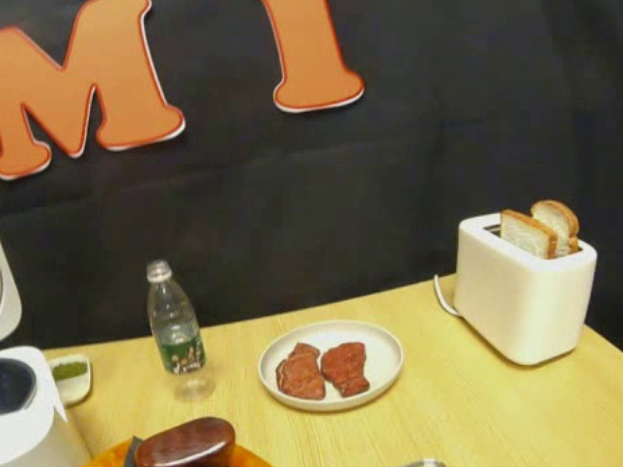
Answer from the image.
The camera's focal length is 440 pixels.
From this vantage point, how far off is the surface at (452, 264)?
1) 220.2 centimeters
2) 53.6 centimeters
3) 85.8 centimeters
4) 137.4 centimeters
3)
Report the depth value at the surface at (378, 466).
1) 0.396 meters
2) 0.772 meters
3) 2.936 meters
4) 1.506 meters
1)
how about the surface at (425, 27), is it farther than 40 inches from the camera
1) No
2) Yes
1)
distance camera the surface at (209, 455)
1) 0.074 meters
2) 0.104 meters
2)
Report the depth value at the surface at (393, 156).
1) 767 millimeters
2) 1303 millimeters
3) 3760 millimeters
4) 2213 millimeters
1)
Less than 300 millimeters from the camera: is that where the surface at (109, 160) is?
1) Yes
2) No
2)
